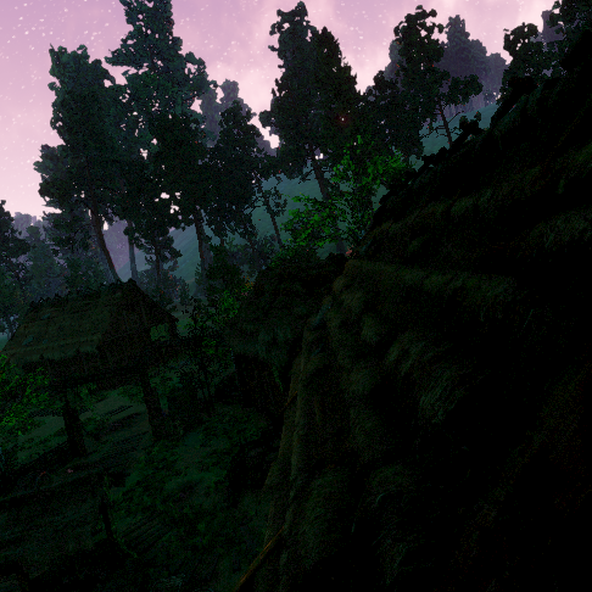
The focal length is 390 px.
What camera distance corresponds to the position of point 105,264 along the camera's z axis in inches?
3219

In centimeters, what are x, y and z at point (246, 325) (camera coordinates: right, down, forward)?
(-208, 120, 1730)

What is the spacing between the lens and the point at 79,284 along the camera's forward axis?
65.1 metres

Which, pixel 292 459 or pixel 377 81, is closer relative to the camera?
pixel 292 459

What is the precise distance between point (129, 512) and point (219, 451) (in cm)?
353

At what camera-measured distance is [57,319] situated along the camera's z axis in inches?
1394

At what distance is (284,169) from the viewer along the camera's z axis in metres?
59.7

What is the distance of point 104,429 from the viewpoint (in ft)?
72.0

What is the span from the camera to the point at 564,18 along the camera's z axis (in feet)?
139

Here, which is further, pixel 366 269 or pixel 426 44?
pixel 426 44

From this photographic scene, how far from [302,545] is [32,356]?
37.7 meters

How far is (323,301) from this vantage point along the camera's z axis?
13010 mm

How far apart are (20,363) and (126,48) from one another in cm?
6317

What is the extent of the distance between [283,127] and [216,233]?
64.3 ft

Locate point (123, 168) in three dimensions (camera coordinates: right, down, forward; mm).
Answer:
(-25963, -19627, 59150)

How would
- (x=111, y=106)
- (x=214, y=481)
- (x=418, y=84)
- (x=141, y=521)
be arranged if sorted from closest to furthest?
(x=141, y=521) → (x=214, y=481) → (x=418, y=84) → (x=111, y=106)

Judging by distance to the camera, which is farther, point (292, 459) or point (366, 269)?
point (366, 269)

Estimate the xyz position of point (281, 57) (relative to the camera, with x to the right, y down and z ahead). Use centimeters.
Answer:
(-227, -4094, 6340)

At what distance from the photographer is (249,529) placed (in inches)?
422

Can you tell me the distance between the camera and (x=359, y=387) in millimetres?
4345

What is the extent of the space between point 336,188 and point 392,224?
53070 mm

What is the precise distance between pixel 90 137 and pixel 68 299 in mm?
34369

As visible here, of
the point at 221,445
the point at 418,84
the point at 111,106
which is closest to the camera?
the point at 221,445
